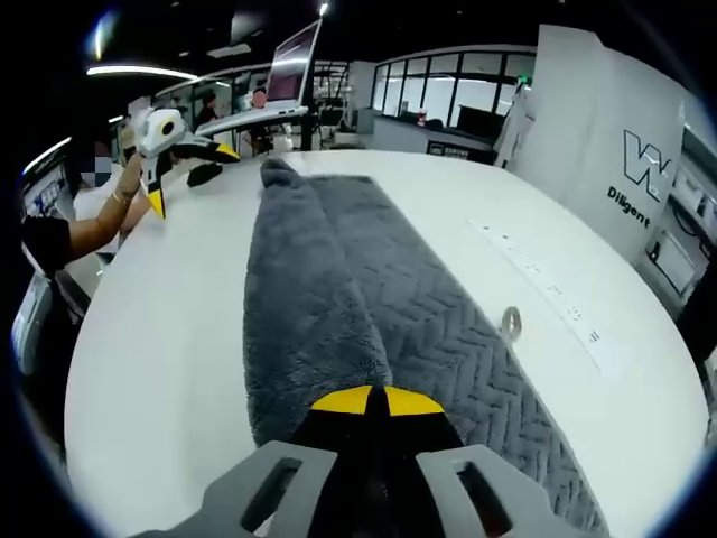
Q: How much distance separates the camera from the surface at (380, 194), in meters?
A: 0.358
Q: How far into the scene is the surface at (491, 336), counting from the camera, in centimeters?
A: 17.5
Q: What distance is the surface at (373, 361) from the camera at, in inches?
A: 5.8
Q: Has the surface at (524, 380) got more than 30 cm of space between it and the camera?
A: No
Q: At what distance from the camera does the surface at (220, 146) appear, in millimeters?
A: 289
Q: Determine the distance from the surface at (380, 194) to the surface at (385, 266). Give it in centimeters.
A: 17.8
